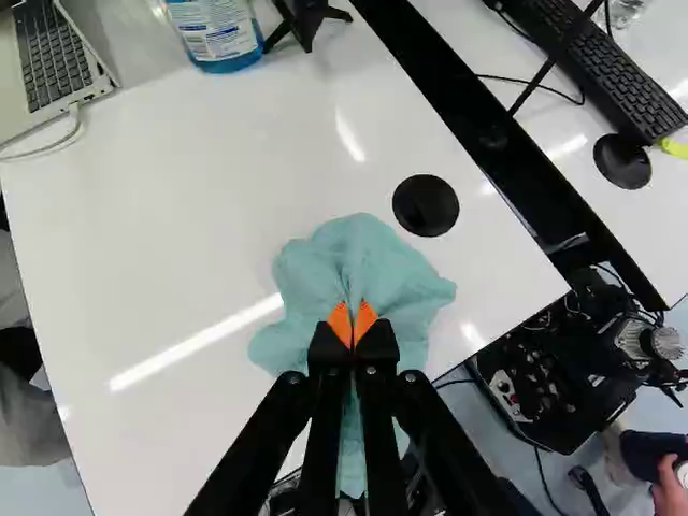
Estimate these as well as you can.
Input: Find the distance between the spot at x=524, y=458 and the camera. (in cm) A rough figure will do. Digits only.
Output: 95
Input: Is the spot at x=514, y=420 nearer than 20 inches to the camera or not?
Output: no
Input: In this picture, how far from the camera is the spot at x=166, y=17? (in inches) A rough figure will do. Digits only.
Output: 16
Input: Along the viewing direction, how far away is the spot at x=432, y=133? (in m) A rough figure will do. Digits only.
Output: 0.36
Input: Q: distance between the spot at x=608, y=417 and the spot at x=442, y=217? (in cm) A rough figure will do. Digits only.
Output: 106
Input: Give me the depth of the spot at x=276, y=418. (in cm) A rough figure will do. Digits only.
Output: 10
